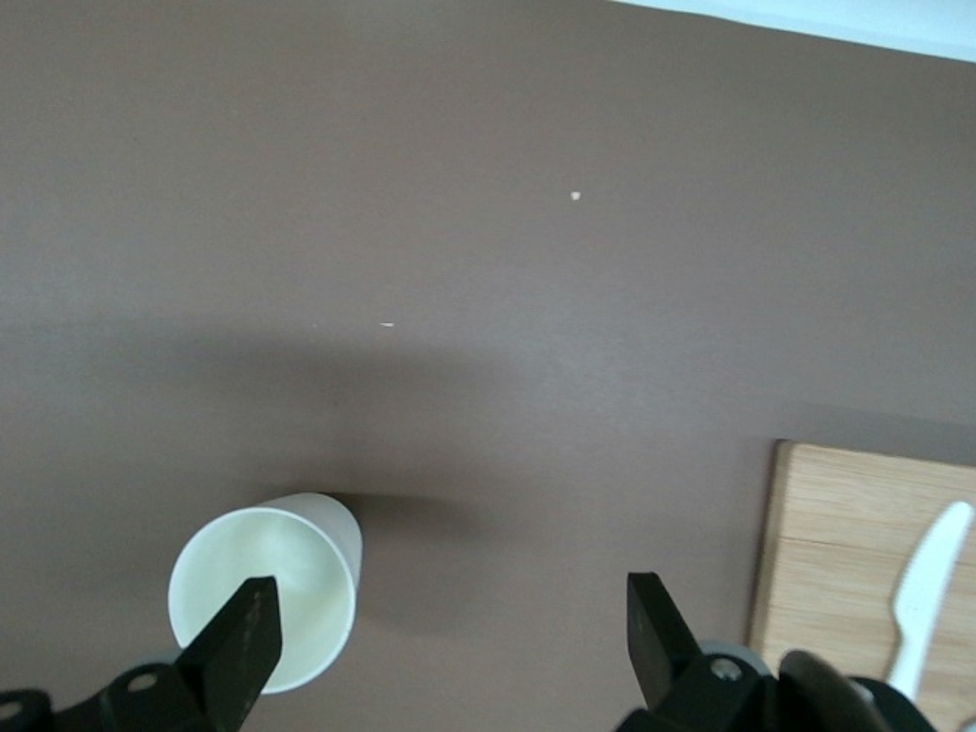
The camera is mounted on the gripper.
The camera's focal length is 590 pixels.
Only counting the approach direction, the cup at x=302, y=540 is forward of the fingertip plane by 6in.
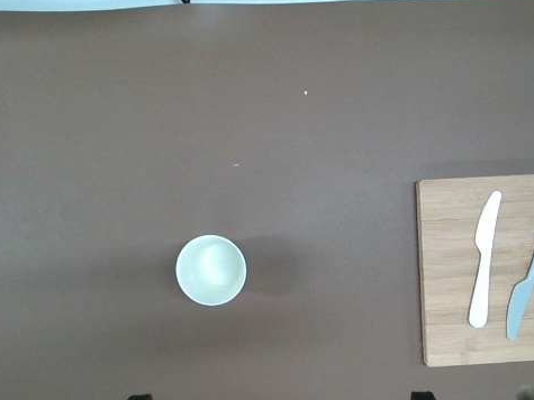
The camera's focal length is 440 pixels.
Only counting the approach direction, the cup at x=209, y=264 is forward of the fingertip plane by 15in.
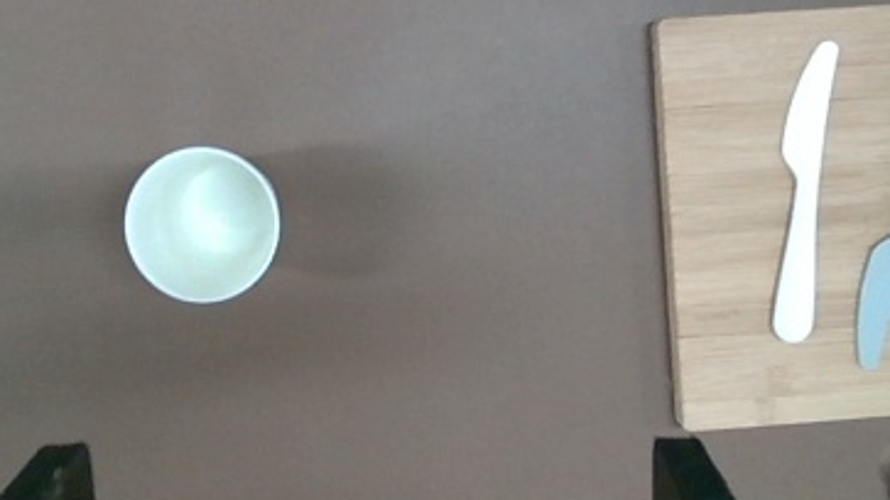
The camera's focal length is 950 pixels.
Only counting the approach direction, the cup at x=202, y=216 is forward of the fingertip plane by 15in.
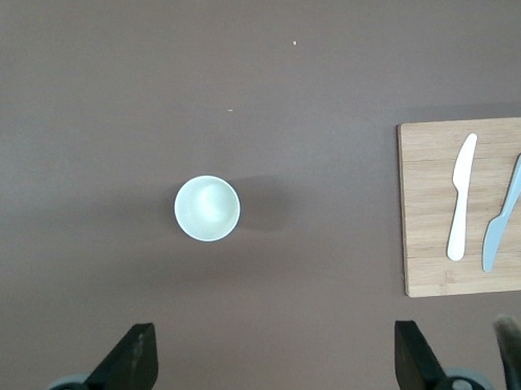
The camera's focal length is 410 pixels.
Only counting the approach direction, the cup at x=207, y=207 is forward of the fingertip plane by 15in.
